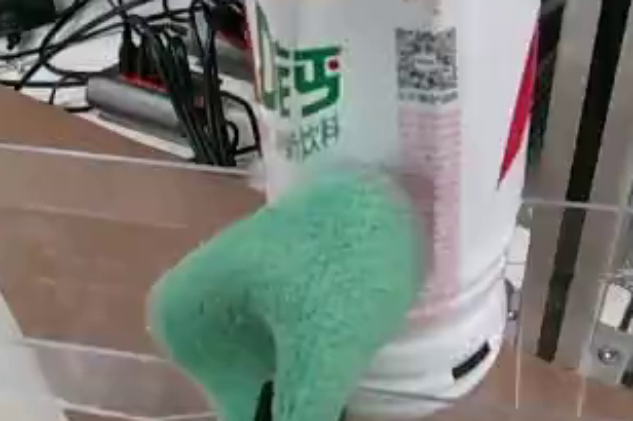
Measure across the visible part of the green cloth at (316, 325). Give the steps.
True span ≈ 5.2 cm
Edges: (212, 404), (420, 247)
Span in pixels = √((420 − 212)² + (404 − 247)²) = 261 px
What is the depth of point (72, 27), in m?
0.739
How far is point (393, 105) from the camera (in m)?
0.152
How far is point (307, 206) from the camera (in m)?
0.155
